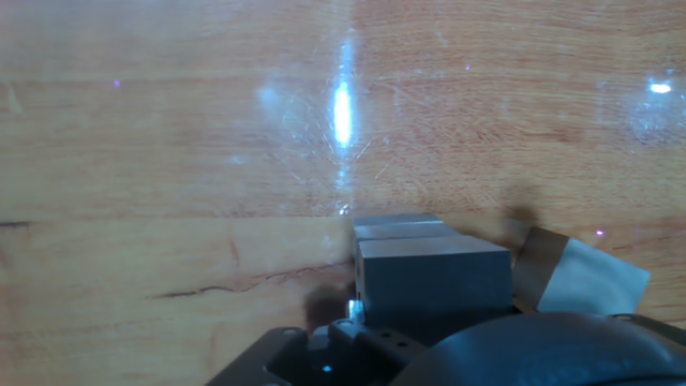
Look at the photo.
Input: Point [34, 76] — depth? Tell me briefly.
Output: The distance from the camera to point [34, 76] is 0.358 m.
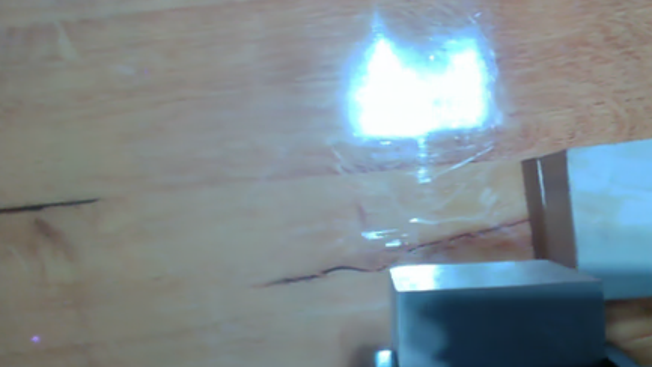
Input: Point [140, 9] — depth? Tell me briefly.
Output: The distance from the camera to point [140, 9] is 0.396 m.
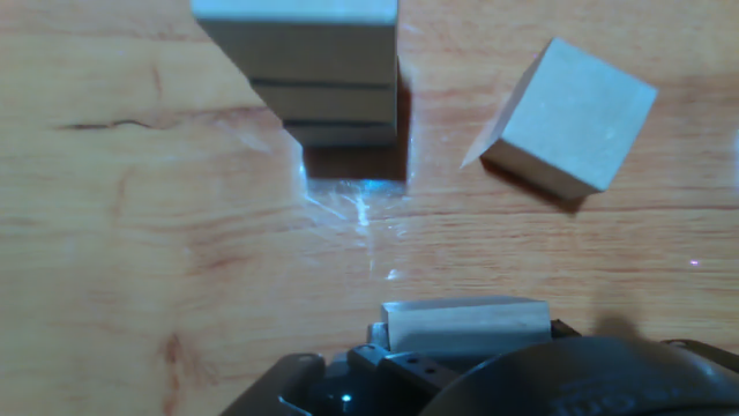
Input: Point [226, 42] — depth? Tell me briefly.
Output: The distance from the camera to point [226, 42] is 0.164 m.
